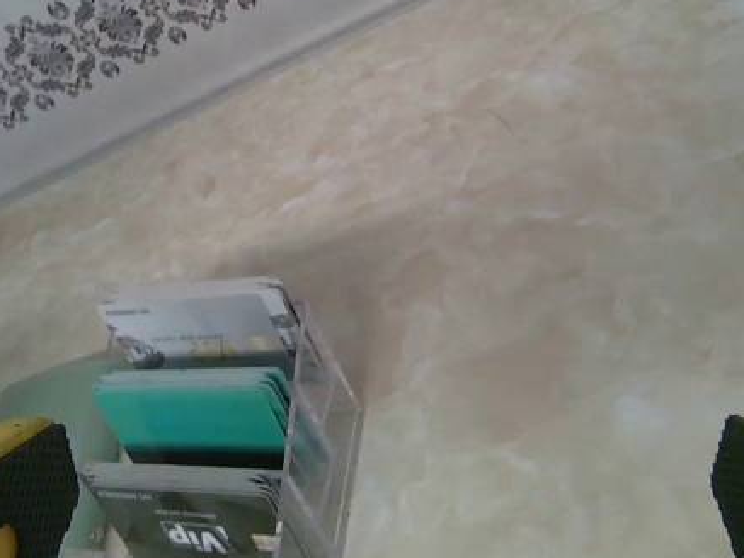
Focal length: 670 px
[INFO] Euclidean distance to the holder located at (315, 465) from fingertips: 19.0 cm
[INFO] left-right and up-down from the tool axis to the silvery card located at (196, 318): left: 8.3 cm, down: 9.7 cm
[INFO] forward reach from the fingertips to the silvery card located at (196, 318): 16.4 cm
